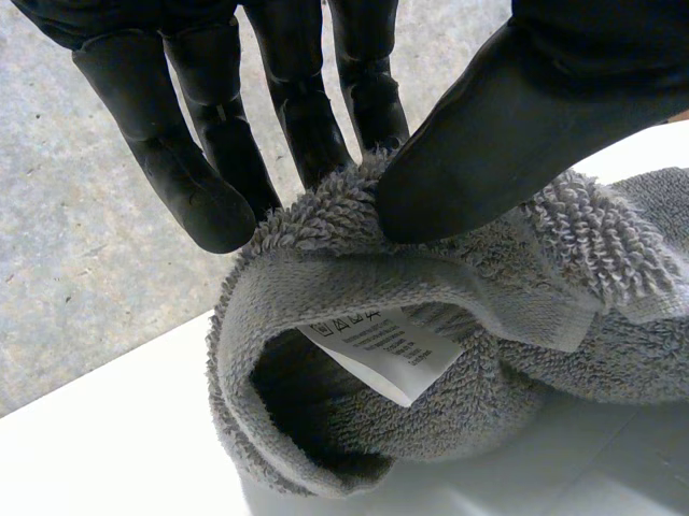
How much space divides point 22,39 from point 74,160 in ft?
0.479

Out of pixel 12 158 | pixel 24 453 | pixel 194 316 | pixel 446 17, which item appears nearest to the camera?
pixel 24 453

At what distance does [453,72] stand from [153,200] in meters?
0.593

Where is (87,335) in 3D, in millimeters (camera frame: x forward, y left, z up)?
(553, 340, -98)

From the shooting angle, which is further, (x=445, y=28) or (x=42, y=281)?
(x=445, y=28)

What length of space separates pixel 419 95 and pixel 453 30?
15.4cm

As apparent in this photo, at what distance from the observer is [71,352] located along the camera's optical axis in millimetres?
545

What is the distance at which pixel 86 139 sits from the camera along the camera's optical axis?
535 mm

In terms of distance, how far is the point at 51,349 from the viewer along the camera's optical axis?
1.753 ft

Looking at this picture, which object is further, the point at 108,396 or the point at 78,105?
the point at 78,105

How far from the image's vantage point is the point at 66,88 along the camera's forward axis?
52.2cm

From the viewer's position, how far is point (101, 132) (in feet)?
1.782

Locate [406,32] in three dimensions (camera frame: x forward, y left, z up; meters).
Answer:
(0.749, -0.108, 0.409)

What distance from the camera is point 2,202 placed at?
0.500 m

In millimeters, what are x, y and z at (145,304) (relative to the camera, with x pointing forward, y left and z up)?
(583, 277, -60)

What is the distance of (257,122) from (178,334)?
332 millimetres

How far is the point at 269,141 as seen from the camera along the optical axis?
0.649 m

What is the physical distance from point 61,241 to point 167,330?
176 mm

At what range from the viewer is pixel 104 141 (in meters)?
0.545

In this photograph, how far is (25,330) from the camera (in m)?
0.520

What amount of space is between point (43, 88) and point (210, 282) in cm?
31.6

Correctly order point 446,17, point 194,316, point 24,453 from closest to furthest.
point 24,453, point 194,316, point 446,17

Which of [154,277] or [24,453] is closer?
[24,453]
